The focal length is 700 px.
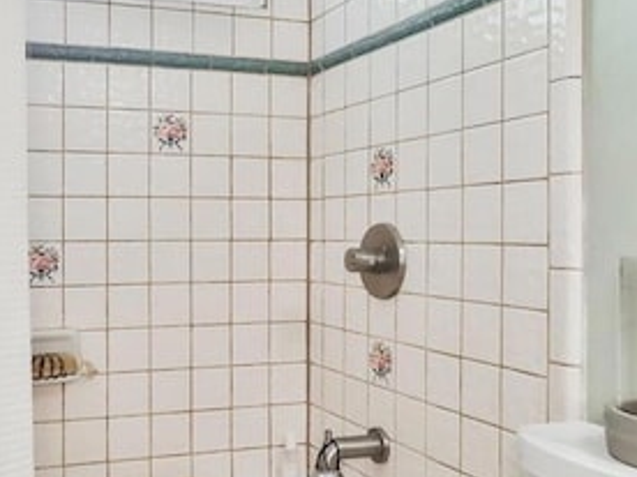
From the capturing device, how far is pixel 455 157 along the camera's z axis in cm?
150

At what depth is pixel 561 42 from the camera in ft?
4.19

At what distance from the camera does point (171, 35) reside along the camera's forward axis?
1.83m

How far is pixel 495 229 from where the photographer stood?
140cm

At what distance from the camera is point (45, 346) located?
165 cm

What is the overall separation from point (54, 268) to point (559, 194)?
1.12m

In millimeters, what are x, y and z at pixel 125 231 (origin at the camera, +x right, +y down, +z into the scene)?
(-498, -19, 1756)

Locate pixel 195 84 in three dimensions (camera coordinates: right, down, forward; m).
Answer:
(-0.33, -0.41, 1.85)

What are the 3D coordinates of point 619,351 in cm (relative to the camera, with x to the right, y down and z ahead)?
(42, 17, 114)

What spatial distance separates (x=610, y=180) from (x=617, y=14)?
0.25 metres

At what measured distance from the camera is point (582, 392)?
124 centimetres

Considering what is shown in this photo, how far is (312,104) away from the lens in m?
2.00

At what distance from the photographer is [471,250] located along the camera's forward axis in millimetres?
1450

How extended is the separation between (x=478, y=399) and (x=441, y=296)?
221mm

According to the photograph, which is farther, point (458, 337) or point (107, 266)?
point (107, 266)

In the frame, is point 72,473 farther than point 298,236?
No

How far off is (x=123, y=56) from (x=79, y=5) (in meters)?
0.16

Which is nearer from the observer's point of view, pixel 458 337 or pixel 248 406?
pixel 458 337

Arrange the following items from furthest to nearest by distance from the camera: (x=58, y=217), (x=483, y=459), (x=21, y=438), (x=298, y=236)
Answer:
(x=298, y=236), (x=58, y=217), (x=483, y=459), (x=21, y=438)

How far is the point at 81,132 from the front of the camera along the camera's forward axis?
170 cm

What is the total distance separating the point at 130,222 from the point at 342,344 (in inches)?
24.7

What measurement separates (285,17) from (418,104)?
0.59 meters

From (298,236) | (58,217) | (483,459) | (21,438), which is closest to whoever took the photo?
(21,438)
